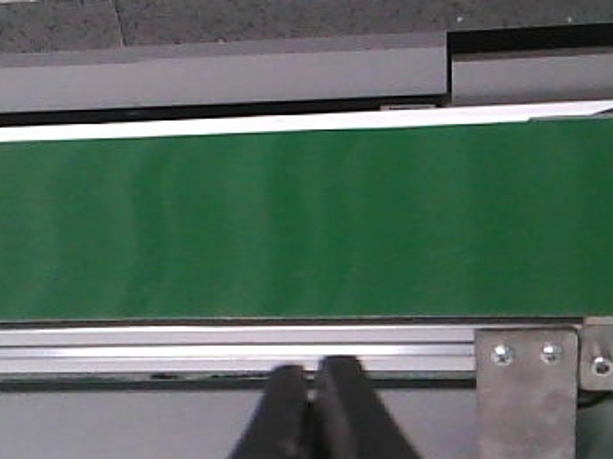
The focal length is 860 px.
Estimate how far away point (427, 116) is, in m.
0.585
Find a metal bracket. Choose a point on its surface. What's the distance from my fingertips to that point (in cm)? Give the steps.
Where the fingertips would meet: at (324, 426), depth ≈ 11.7 cm
Metal bracket: at (523, 364), depth ≈ 28.8 cm
Forward = object depth - fingertip depth = 28.8 - 11.7 = 17.1 cm
Right of the fingertips ≈ 6.7 cm
Down from the fingertips ≈ 2.6 cm
Distance = √(forward² + right² + down²) = √(17.1² + 6.7² + 2.6²) = 18.5 cm
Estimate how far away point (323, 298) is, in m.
0.305
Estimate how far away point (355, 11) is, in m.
0.558
